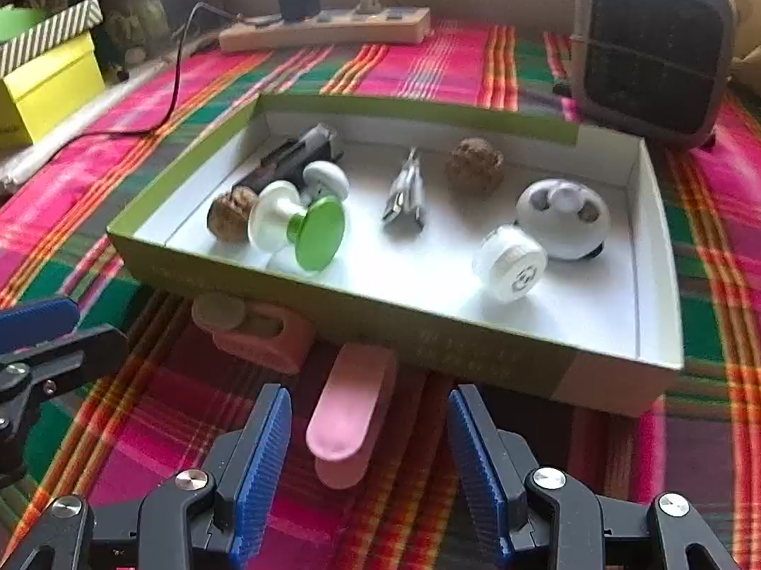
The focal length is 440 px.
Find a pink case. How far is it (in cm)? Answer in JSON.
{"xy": [342, 432], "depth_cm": 12.3}
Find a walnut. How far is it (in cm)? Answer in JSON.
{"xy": [228, 216], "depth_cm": 19.7}
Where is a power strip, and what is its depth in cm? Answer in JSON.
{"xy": [397, 25], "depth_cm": 40.0}
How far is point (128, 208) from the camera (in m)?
0.188
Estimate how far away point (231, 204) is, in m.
0.198
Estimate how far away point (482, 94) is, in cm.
31.1
